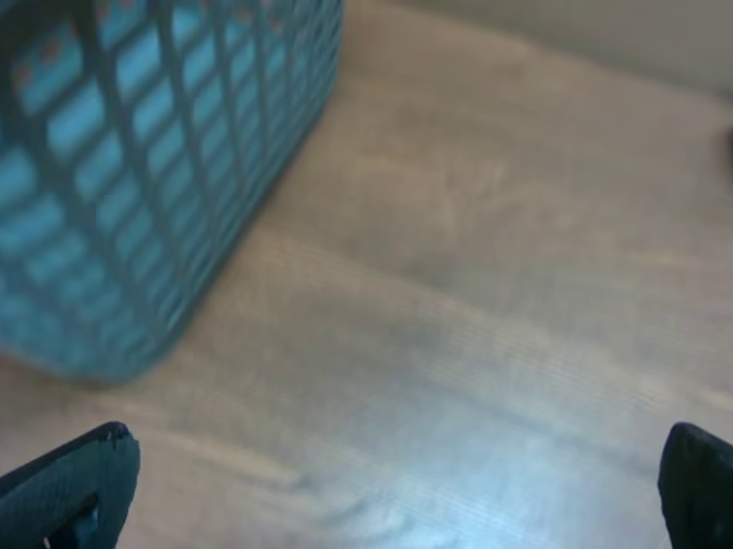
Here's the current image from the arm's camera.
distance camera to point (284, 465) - 31.7 centimetres.
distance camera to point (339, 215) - 42.3 centimetres.
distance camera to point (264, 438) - 32.5 centimetres.
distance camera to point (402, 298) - 38.4 centimetres.
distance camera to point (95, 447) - 8.5 centimetres.
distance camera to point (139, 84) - 20.3 centimetres.
